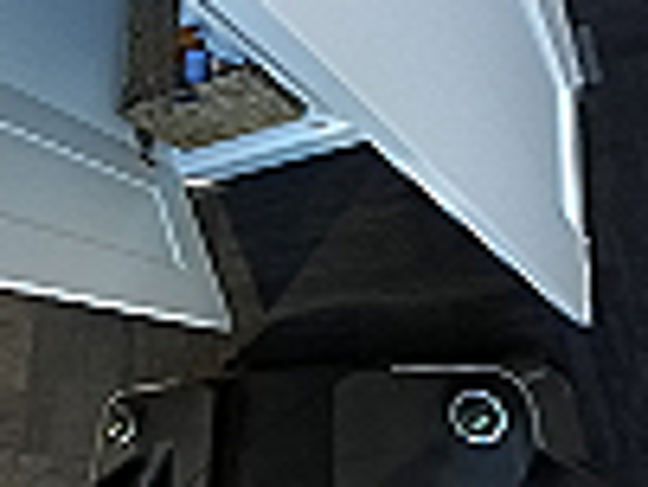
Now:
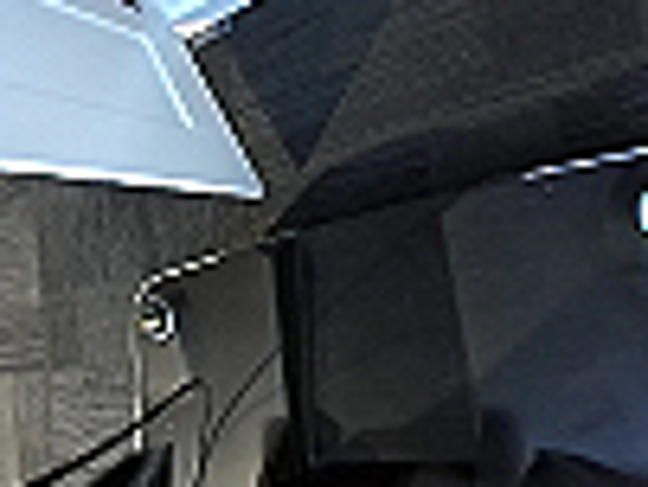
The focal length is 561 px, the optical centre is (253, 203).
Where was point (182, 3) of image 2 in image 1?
[191, 165]
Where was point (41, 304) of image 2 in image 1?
[25, 389]
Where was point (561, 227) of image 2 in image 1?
[407, 411]
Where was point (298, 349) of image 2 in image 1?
[222, 469]
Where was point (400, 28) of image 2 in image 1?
[352, 220]
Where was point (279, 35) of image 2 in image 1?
[262, 203]
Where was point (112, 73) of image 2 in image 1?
[124, 222]
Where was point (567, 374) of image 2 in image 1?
out of view
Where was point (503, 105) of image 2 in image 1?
[417, 297]
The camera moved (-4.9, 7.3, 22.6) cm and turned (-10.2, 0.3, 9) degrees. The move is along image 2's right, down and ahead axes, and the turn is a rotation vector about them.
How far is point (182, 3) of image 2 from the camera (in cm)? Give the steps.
In image 1: (191, 165)
Lens distortion: small
With the camera's turn undone = (191, 165) rotated by (10.2, -0.3, -9) degrees = (173, 74)
Disparity in y = 74 - 3 = 71 px
Pixels from centre = 74 - 203 = -129 px
Depth = (focal length * move down - pixels from centre * move ahead) / disparity = (561 * 7.3 - (-129) * 22.6) / 71 = (4095.3 - (-2915.4)) / 71 = 7010.7 / 71 = 98.7 cm
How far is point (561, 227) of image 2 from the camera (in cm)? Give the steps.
In image 1: (407, 411)
Lens distortion: small
With the camera's turn undone = (407, 411) rotated by (10.2, -0.3, -9) degrees = (419, 279)
Disparity in x = 419 - 561 = -142 px
Pixels from centre = 419 - 253 = 166 px
Depth = (focal length * move right - pixels from centre * move ahead) / disparity = (561 * (-4.9) - 166 * 22.6) / (-142) = (-2748.9 - 3751.6) / (-142) = -6500.5 / (-142) = 45.8 cm
